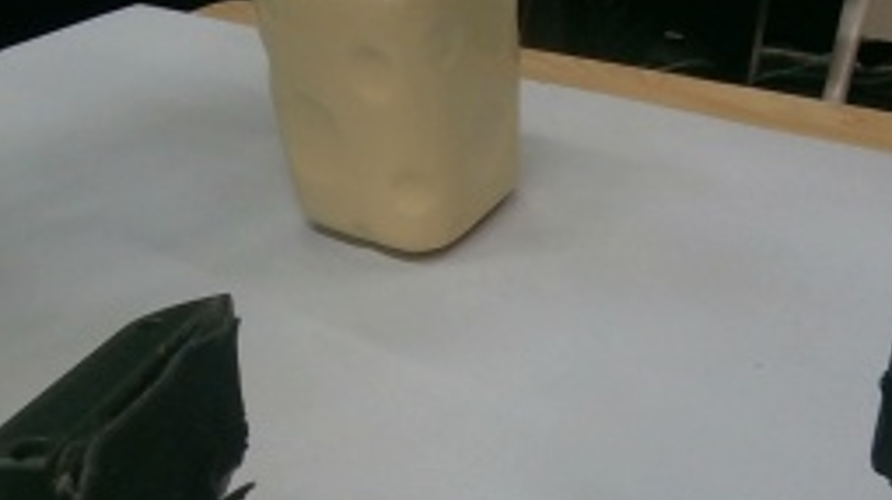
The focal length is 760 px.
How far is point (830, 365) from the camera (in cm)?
25.6
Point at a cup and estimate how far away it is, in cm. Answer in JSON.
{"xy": [393, 43], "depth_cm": 25.9}
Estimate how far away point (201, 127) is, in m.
0.439
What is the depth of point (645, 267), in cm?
30.7
